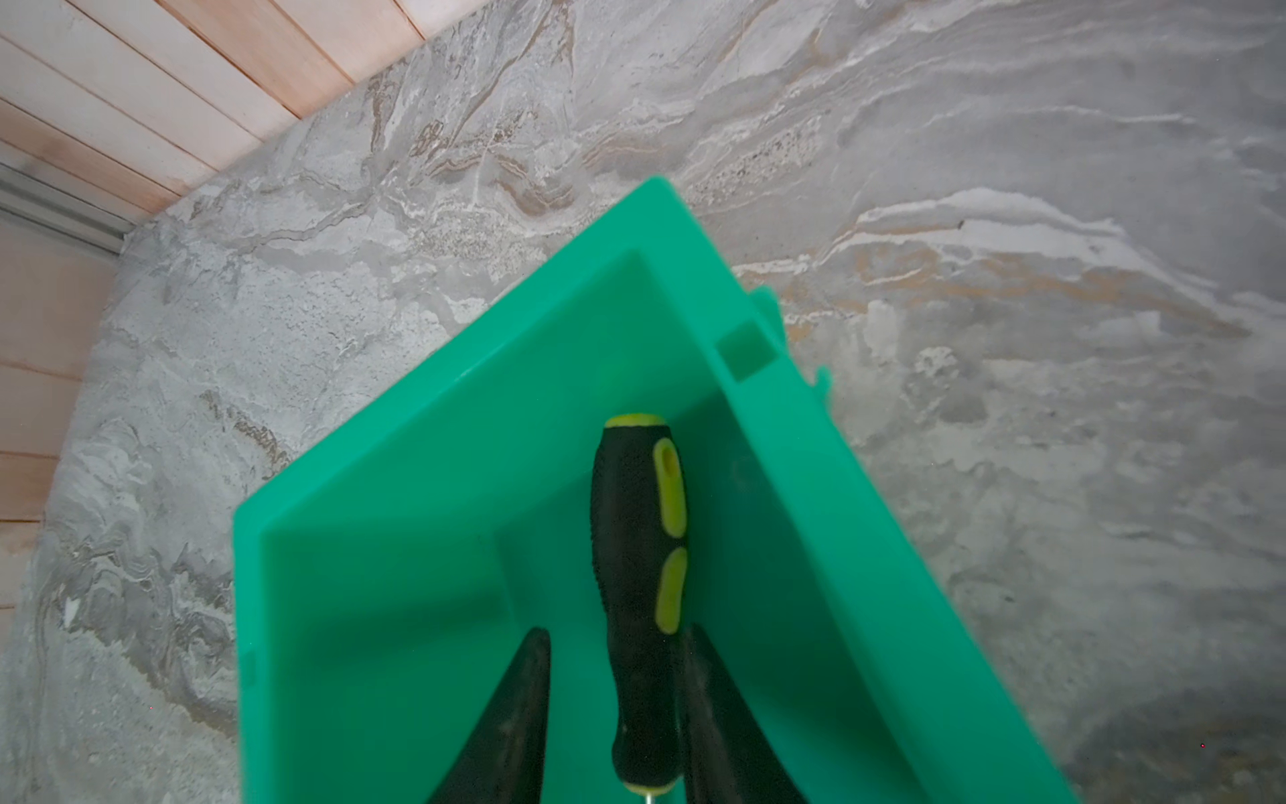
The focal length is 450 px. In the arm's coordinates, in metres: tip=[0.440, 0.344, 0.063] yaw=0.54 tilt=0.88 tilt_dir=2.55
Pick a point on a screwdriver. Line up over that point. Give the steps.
Screwdriver: at (637, 557)
Spot straight below the gripper: (635, 639)
Error right in the image ≈ 0.002 m
Error up in the image ≈ 0.017 m
Image right, in the arm's axes = (cos(yaw), sin(yaw)) = (cos(0.54), sin(0.54)) = (0.858, 0.514)
Image up, in the arm's axes = (-sin(yaw), cos(yaw)) = (-0.514, 0.858)
Move = error right × image right + error up × image up = 0.002 × (0.858, 0.514) + 0.017 × (-0.514, 0.858) = (-0.007, 0.016) m
New position = tip + move = (0.440, 0.344) + (-0.007, 0.016) = (0.433, 0.360) m
Distance to move = √((-0.007)² + 0.016²) = 0.017 m
Lined up to begin with (within 0.02 m)? 0.017 < 0.02, so yes
